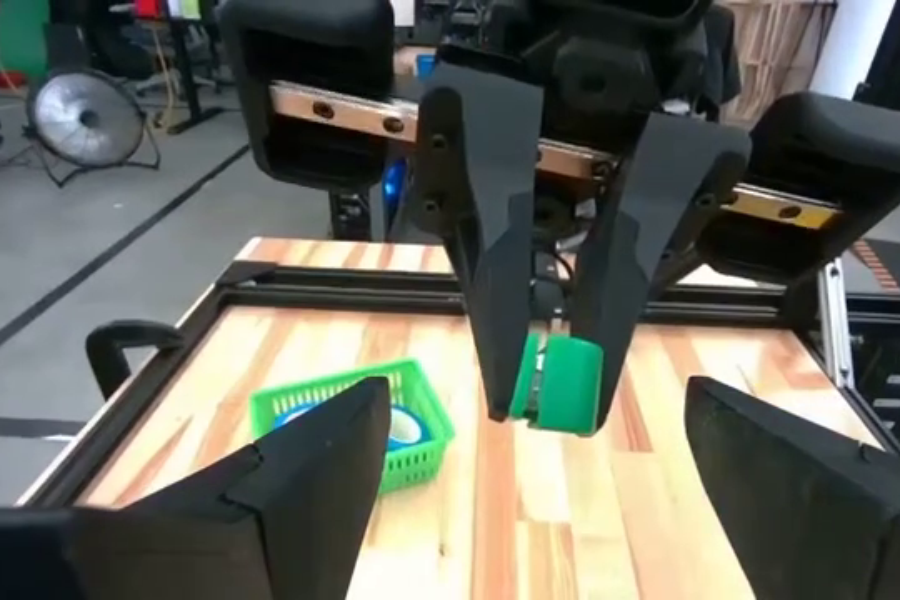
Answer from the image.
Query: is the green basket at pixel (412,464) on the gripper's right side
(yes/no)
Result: no
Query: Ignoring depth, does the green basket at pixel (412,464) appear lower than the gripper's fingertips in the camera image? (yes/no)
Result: yes
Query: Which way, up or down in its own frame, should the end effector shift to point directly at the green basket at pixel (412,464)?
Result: down
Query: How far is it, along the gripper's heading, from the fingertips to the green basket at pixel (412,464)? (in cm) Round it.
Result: 28 cm
